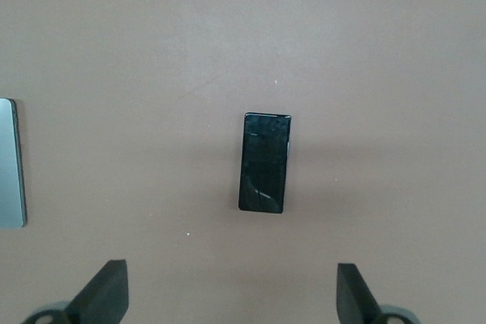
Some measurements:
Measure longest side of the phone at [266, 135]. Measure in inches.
6.0 inches.
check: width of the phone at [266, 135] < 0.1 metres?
Yes.
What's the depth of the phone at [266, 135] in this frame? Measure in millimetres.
551 millimetres.
